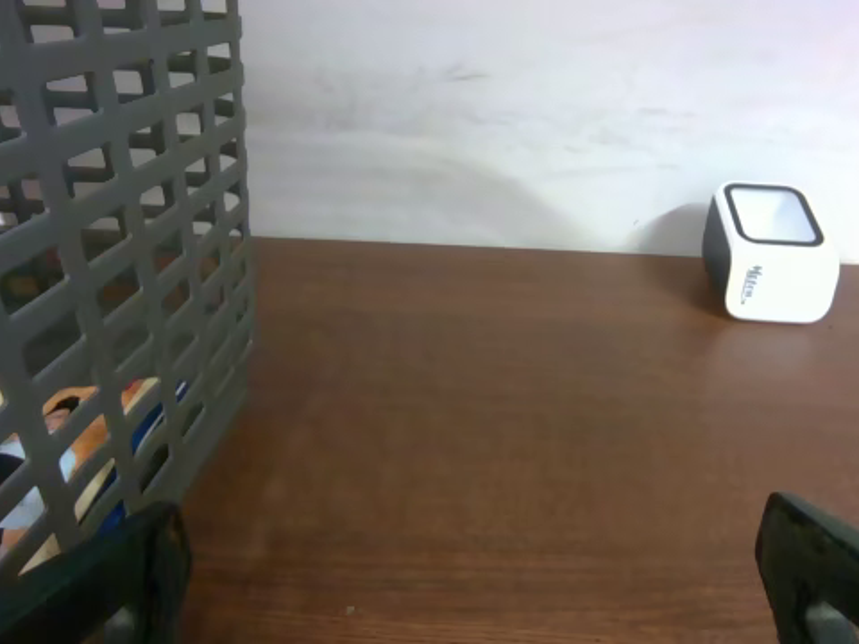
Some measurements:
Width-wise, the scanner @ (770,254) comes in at 0.118 meters.
